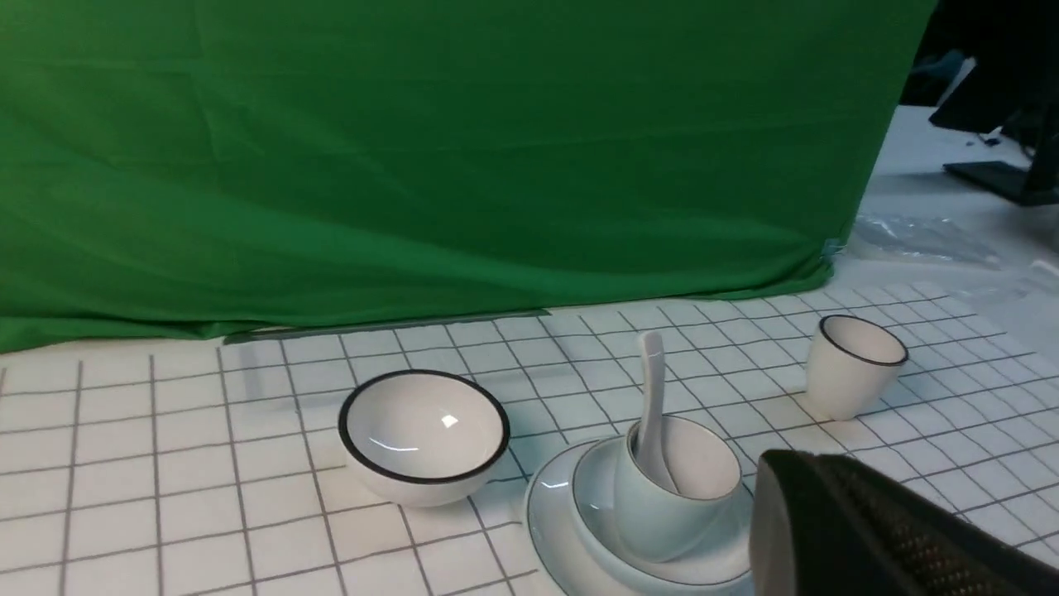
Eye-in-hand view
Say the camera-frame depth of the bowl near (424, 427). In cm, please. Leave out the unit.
52.8
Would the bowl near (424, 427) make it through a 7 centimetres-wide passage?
no
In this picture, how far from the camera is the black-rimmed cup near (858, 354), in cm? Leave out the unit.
67.1
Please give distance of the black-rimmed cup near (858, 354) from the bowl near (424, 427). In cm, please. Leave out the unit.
39.7
